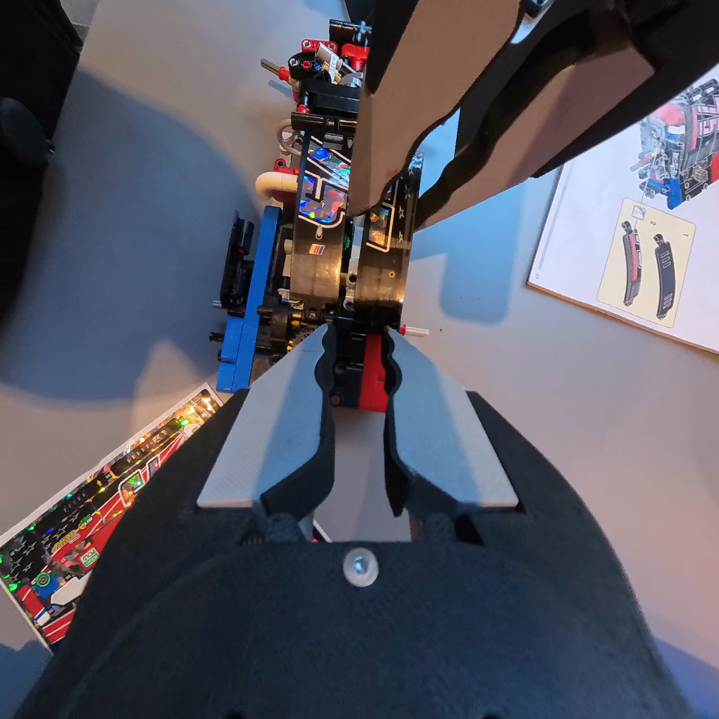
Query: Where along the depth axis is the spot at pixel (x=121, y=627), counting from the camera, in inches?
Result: 1.8 inches
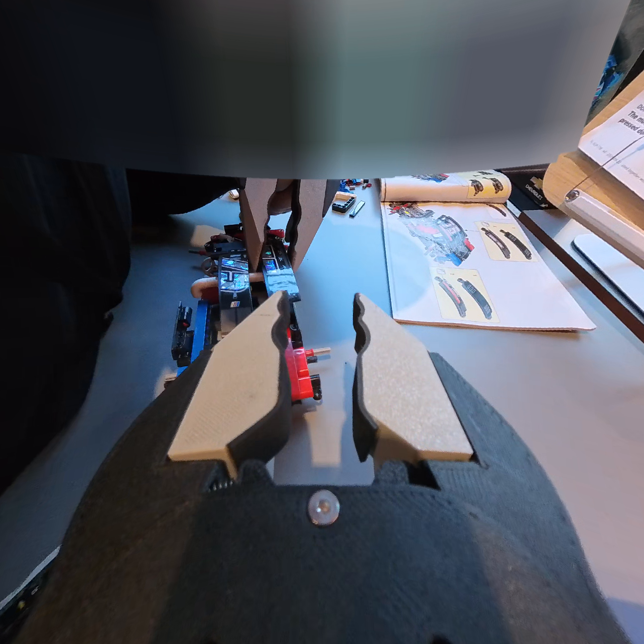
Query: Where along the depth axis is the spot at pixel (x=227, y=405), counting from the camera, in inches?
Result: 2.9 inches
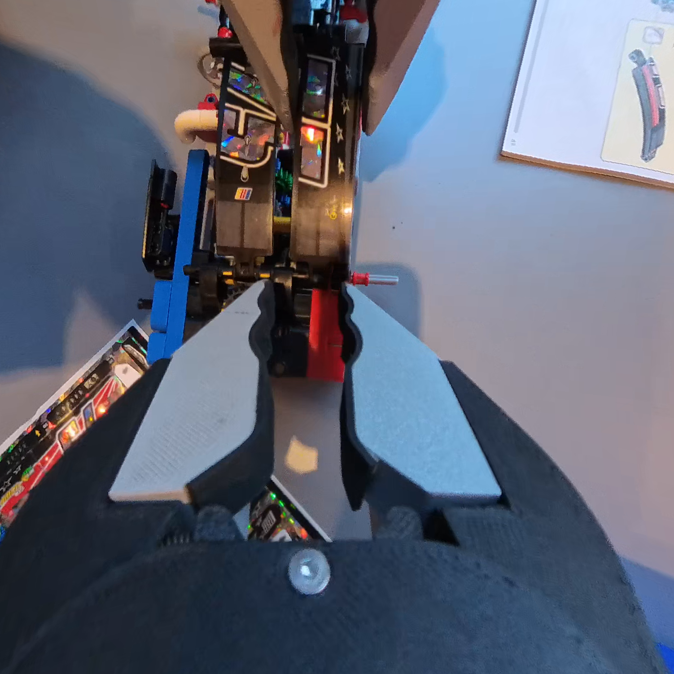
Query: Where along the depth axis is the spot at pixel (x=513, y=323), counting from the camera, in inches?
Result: 7.9 inches
